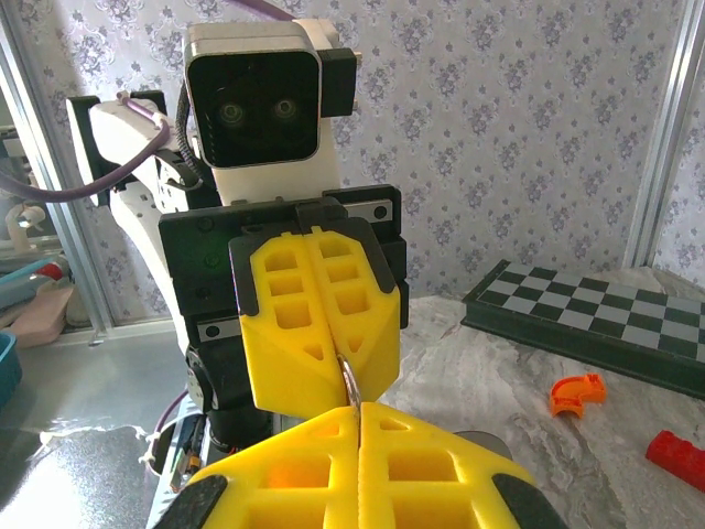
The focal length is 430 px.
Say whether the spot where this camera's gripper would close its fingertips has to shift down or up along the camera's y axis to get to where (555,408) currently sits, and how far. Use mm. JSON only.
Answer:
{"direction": "down", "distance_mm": 130}

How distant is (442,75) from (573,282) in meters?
0.395

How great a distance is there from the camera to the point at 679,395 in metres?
0.516

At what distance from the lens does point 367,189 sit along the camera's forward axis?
0.627 feet

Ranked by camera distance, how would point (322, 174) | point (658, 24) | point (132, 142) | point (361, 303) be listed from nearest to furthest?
point (361, 303) < point (322, 174) < point (132, 142) < point (658, 24)

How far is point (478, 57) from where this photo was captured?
2.209ft

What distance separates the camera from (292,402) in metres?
0.125

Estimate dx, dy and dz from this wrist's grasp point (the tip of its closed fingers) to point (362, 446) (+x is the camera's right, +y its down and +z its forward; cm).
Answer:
(0.0, -0.4, -2.0)

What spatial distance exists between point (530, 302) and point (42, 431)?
2.229 ft

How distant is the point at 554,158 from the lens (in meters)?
0.764

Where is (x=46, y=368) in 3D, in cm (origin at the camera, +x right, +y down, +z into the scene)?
(-46.0, 15.5, 63.8)

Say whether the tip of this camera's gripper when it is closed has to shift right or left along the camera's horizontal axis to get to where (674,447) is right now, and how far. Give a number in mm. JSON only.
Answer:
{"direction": "right", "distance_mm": 319}

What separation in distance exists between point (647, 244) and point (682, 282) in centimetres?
10.7

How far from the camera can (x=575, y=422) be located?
1.599 ft

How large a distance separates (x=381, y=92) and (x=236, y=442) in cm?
53.4

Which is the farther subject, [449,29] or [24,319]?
[24,319]

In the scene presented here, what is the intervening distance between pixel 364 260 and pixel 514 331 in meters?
0.547

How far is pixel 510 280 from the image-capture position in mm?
717

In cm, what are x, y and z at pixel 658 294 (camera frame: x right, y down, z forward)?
(46.2, 4.5, 64.7)

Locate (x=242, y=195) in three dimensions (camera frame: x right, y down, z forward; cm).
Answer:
(-4.7, -2.9, 18.1)

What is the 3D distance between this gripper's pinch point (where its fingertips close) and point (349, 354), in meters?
0.028

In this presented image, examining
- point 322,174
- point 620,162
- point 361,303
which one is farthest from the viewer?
point 620,162

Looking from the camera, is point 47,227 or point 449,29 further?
point 47,227

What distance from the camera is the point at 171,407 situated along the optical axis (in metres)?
0.534

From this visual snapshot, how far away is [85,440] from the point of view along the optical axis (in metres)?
0.507

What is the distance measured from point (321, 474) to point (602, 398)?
54.4 cm
